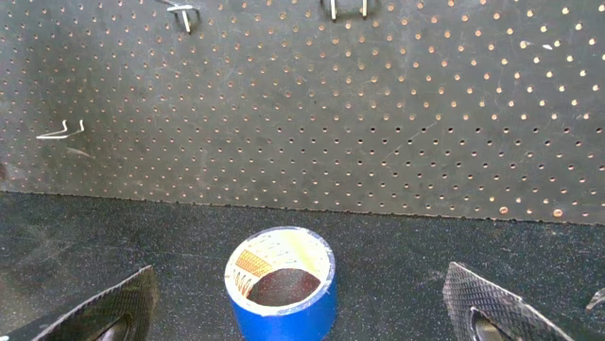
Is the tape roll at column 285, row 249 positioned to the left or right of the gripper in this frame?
left

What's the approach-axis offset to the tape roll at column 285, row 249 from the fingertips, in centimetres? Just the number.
15.0

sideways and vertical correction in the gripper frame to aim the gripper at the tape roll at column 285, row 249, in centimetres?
left: 1.8 / down: 12.8

